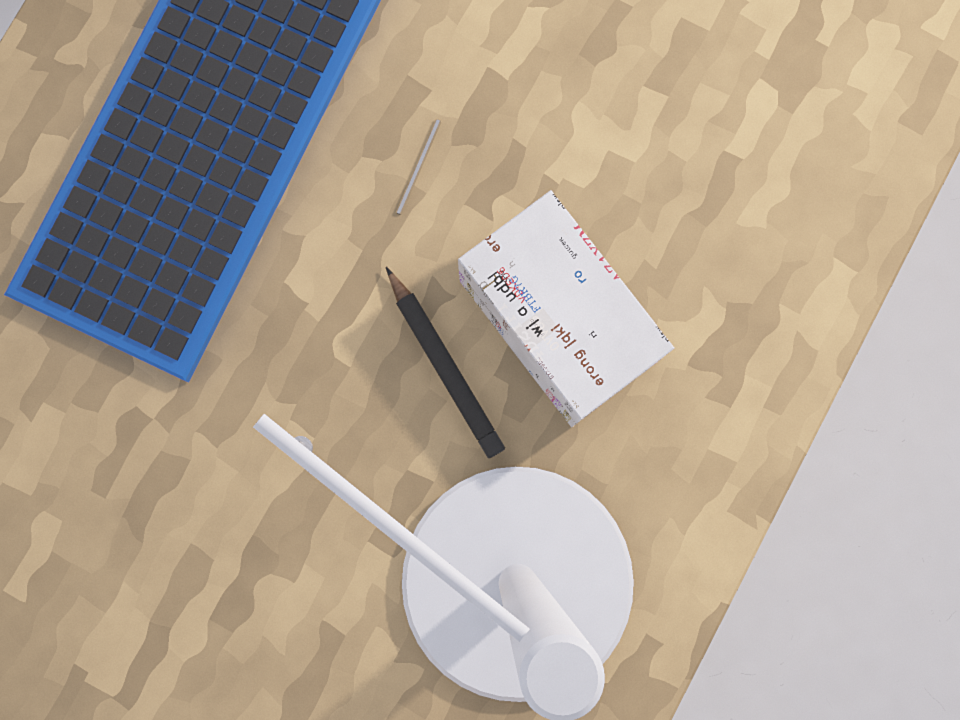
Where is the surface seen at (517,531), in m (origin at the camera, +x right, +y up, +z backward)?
(0.023, -0.107, -0.754)

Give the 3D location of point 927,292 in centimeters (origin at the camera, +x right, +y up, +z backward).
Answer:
(58.0, 8.8, -157.0)

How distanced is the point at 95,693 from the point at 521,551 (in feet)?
0.921

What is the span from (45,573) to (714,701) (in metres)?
0.979

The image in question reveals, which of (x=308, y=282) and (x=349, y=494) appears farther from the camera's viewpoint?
(x=308, y=282)

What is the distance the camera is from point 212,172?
2.556 feet

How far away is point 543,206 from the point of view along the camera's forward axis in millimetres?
718

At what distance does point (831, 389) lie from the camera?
2.555ft

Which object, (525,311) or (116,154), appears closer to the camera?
(525,311)

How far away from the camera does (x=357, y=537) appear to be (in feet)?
2.520

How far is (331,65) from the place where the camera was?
791 mm

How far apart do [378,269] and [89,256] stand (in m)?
0.185

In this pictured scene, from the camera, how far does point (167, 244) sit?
30.45 inches

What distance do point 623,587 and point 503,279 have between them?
8.12 inches

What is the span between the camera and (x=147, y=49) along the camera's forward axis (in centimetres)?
78.9

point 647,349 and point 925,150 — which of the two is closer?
point 647,349

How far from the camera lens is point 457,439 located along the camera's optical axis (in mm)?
775
